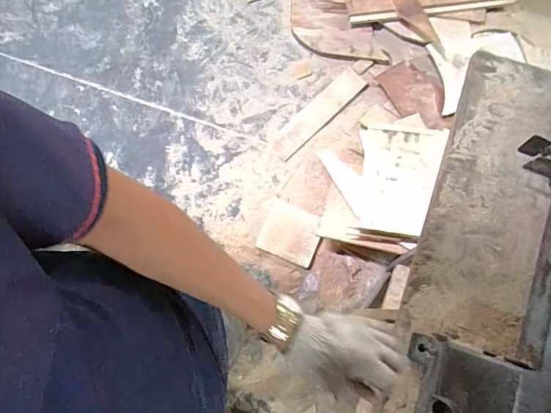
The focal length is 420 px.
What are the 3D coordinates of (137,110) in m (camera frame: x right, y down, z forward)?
(-0.497, -0.346, 1.513)

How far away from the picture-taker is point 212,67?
1.53 metres

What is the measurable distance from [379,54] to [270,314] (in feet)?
4.05

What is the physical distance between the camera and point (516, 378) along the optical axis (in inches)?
20.69

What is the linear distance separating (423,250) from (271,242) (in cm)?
75.8

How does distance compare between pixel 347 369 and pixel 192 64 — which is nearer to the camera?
pixel 347 369

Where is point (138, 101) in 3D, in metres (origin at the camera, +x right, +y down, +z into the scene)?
(-0.496, -0.380, 1.521)

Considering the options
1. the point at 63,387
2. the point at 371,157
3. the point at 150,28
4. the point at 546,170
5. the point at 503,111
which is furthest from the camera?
the point at 150,28

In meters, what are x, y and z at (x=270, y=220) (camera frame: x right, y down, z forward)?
(-0.016, 0.047, 1.380)

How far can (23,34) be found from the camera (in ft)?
5.39

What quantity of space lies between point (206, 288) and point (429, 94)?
121.8cm

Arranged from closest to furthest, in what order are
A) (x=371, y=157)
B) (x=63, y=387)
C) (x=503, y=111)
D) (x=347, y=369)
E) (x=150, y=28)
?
1. (x=63, y=387)
2. (x=347, y=369)
3. (x=503, y=111)
4. (x=371, y=157)
5. (x=150, y=28)

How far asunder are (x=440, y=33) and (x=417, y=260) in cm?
107.6

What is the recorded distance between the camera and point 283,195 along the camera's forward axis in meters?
1.40

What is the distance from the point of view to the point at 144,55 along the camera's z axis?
155.1 cm

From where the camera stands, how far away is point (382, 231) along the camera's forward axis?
3.874ft

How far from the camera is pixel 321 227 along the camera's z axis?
1.28 metres

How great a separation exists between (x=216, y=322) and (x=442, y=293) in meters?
0.33

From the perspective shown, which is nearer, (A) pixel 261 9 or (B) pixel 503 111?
(B) pixel 503 111

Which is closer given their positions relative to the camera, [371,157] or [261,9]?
[371,157]

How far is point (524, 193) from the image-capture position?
0.65 metres

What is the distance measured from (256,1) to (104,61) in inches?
23.97

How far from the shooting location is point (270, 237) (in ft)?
4.45
